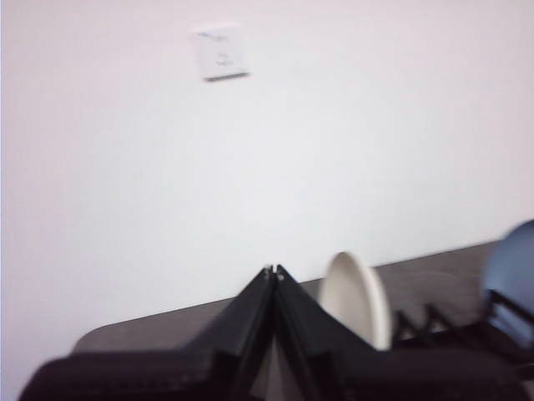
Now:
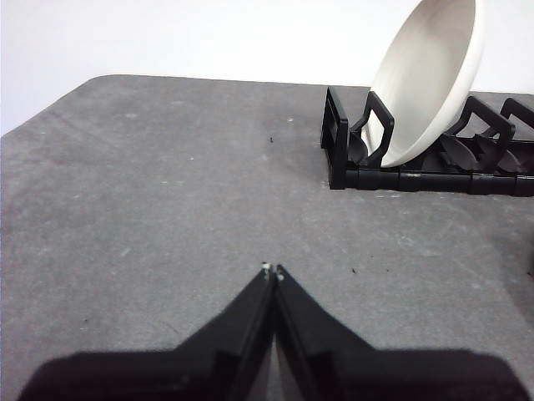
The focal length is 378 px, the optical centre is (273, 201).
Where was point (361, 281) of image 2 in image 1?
out of view
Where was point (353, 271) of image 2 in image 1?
out of view
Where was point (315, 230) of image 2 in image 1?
out of view
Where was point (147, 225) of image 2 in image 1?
out of view
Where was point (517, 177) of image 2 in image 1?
hidden
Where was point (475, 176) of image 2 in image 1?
hidden
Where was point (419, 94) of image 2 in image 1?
[354, 326]
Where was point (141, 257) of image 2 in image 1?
out of view
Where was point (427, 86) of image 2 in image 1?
[358, 322]
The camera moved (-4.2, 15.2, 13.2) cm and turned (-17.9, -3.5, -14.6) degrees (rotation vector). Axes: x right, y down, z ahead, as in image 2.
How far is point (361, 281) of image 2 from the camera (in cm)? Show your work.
Match in image 1: out of view, so can't triangulate
Estimated depth ≈ 29.8 cm
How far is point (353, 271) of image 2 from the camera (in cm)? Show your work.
Match in image 1: out of view, so can't triangulate
Estimated depth ≈ 30.7 cm
